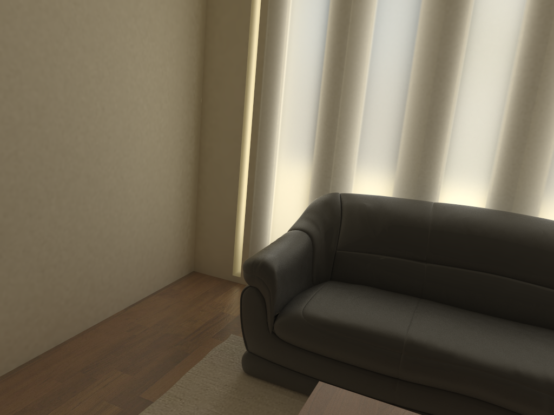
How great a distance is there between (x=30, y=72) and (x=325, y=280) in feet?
6.16

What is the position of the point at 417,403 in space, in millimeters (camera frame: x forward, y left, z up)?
(2130, -626, -873)

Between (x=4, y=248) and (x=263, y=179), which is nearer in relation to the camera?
(x=4, y=248)

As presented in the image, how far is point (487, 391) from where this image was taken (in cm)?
197

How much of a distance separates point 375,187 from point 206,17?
166cm

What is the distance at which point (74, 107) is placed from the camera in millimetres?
2445

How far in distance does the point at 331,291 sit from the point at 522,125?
1408mm

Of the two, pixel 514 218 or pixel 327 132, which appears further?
pixel 327 132

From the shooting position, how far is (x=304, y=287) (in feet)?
8.76

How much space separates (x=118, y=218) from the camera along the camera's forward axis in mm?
2892

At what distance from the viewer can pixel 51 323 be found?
2556 mm

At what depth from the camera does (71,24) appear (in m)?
2.33

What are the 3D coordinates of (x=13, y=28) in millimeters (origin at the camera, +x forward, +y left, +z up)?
(2067, 1134, 770)

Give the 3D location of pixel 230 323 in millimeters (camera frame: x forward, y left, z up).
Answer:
(3027, 292, -736)

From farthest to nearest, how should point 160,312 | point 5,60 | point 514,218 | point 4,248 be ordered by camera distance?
point 160,312
point 514,218
point 4,248
point 5,60

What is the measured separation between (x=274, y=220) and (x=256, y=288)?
108 centimetres

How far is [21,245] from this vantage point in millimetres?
2297

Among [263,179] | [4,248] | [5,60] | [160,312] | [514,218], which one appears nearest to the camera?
[5,60]

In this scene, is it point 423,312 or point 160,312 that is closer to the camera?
point 423,312

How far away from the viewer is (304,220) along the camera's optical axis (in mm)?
2892

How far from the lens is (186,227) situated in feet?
11.8

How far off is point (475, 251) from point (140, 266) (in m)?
2.06

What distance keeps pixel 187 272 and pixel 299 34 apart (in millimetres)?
1939
